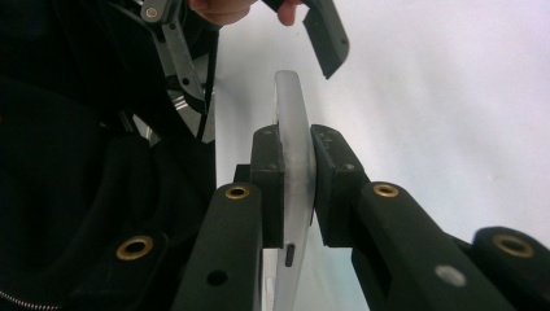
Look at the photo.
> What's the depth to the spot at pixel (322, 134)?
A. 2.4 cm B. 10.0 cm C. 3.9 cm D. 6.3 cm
B
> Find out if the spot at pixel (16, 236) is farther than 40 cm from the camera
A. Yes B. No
B
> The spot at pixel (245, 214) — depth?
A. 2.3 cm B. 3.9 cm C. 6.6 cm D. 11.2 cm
C
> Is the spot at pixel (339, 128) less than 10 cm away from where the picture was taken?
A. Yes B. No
B
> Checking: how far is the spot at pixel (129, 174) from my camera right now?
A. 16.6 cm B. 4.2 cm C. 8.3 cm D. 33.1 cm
D
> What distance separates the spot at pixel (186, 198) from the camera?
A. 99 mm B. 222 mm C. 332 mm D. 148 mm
C
